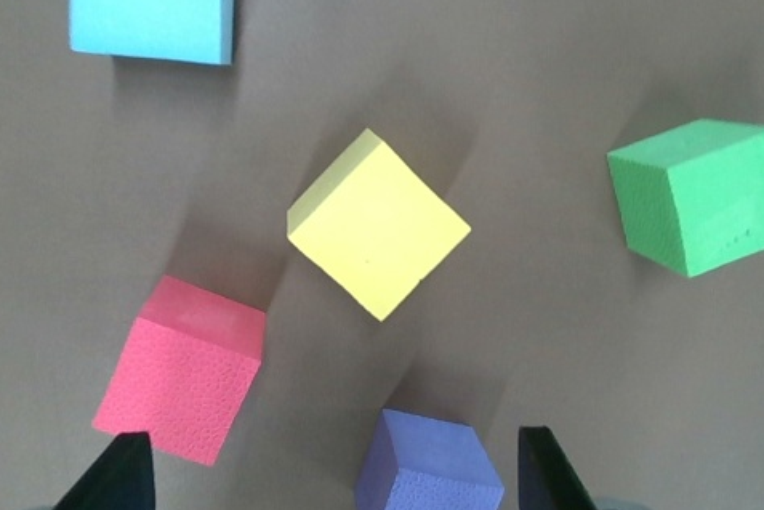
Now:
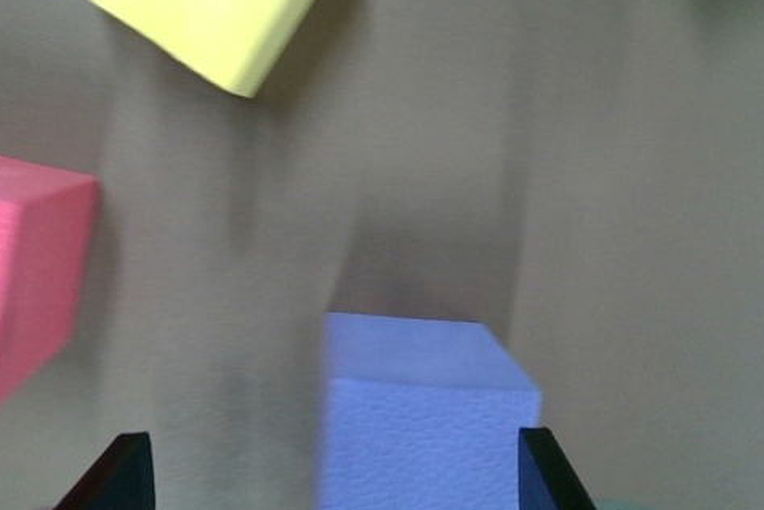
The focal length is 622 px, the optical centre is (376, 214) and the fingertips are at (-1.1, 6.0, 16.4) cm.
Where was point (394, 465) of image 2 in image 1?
out of view
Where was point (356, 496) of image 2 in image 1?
out of view
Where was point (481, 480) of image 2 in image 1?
out of view
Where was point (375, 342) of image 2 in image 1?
[414, 438]
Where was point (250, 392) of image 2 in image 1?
[327, 448]
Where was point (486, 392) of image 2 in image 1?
[476, 484]
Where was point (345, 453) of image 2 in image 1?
[396, 506]
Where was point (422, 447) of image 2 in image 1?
[437, 508]
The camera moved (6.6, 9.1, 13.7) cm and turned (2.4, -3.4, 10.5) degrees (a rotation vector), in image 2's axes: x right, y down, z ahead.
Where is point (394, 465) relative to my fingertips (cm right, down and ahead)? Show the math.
Match in image 1: out of view, so can't triangulate
Estimated depth ≈ 17.3 cm
Right of the camera = (x − centre x) × depth / focal length = (394 − 376) × 17.3 / 622 = 0.5 cm
Down from the camera = (y − centre y) × depth / focal length = (465 − 214) × 17.3 / 622 = 7.0 cm
Offset = (right, down, depth) − fingertips = (0.5, 7.0, 17.3) − (-1.1, 6.0, 16.4) = (1.6, 1.0, 0.9) cm
Between the fingers? maybe
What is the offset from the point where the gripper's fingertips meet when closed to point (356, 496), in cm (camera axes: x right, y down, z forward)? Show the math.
Match in image 1: out of view, so can't triangulate
Estimated depth ≈ 17.3 cm
Right of the camera = (x − centre x) × depth / focal length = (356 − 376) × 17.3 / 622 = -0.6 cm
Down from the camera = (y − centre y) × depth / focal length = (496 − 214) × 17.3 / 622 = 7.8 cm
Offset = (right, down, depth) − fingertips = (-0.6, 7.8, 17.3) − (-1.1, 6.0, 16.4) = (0.5, 1.8, 0.9) cm
Between the fingers? no
